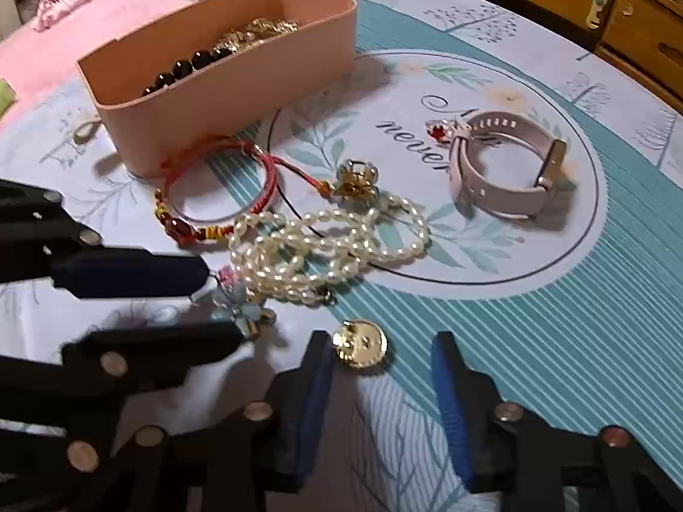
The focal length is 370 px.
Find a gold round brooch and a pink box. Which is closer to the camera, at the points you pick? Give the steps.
Gold round brooch: pixel (361, 343), depth: about 12.8 cm
Pink box: pixel (236, 96), depth: about 17.4 cm
Compare the depths: 12.8 < 17.4
Closer: gold round brooch
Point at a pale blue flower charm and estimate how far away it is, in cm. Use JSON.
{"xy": [245, 307], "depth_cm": 13.5}
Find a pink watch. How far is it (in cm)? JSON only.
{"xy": [507, 168], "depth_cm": 18.7}
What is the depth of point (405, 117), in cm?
20.6
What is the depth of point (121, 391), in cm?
6.9
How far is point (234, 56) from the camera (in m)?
0.156
